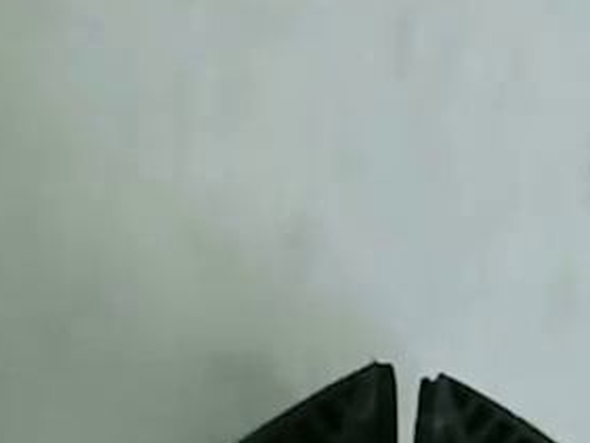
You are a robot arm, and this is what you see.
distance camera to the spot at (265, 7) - 0.157 meters
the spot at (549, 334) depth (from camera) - 0.143 meters
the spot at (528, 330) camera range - 0.143 meters
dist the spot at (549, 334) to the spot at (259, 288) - 0.045 meters
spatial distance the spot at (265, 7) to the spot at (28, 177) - 0.045 meters
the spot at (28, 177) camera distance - 0.152 meters
